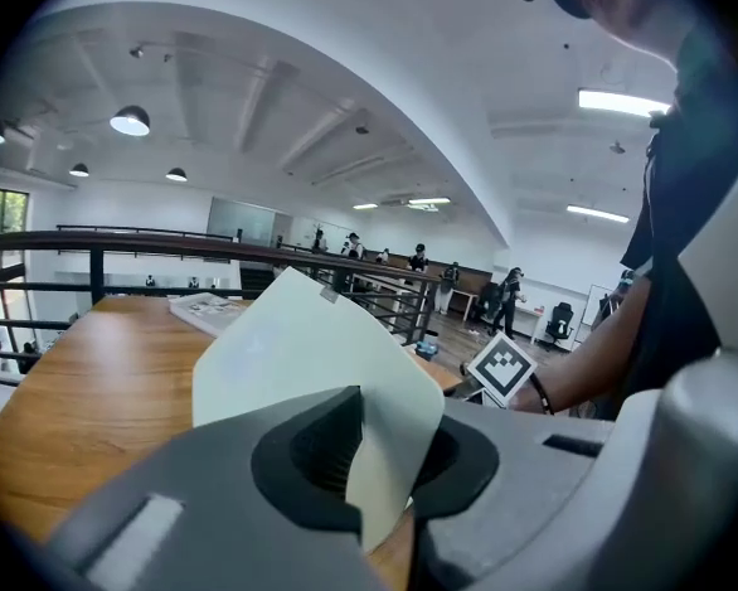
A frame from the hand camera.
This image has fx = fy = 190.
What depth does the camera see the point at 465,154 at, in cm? The point at 465,154 is at a depth of 171.3 centimetres.
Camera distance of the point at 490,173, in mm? From where the picture was taken, the point at 490,173 is about 2339 millimetres away.
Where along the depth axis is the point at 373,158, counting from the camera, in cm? Looking through the camera, the point at 373,158 is about 403.1 centimetres away.
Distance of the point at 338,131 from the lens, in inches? Relative to the camera, the point at 338,131 sits at a depth of 129.0 inches.
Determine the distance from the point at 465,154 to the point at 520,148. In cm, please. The 3D distance between the point at 465,154 and the point at 520,148 comes to 163.9 centimetres.
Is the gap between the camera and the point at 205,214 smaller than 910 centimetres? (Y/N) Y
